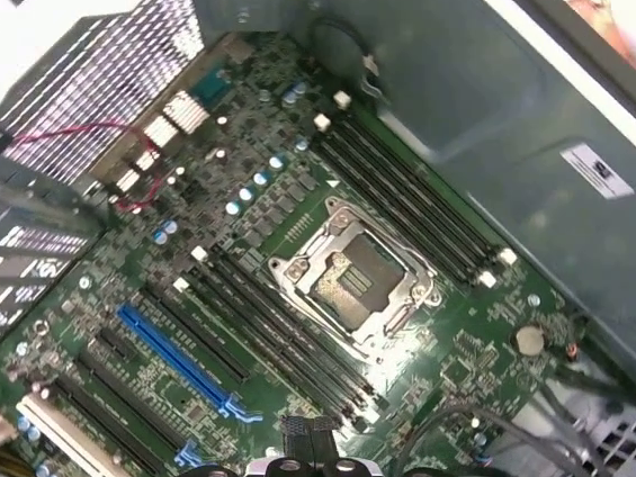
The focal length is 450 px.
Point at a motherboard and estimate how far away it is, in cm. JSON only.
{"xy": [301, 272], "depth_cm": 28.9}
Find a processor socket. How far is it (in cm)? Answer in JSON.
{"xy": [352, 278], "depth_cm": 29.4}
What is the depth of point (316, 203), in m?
0.30
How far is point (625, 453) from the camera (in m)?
0.29
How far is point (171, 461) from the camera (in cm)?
28.6
